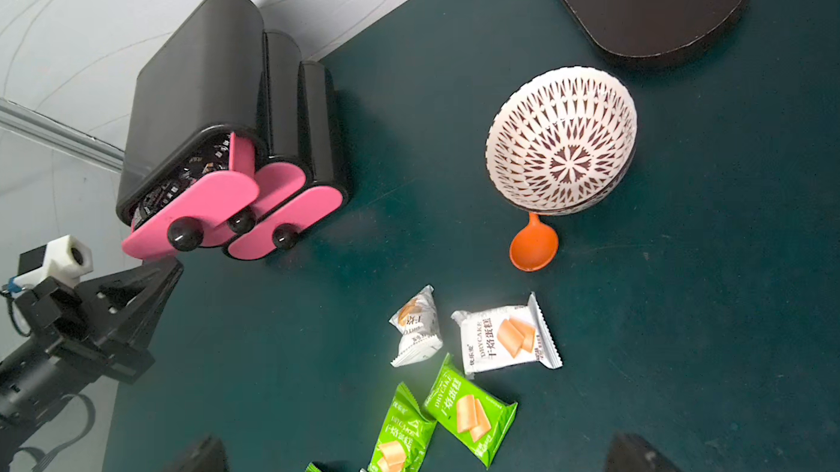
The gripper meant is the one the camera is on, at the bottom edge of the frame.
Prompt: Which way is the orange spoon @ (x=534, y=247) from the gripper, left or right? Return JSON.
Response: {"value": "right"}

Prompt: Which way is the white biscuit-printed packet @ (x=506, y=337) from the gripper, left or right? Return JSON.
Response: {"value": "right"}

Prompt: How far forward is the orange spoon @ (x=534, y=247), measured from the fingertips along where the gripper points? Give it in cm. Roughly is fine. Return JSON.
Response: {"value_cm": 25}

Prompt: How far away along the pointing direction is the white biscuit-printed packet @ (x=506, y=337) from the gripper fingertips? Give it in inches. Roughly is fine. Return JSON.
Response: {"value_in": 8}

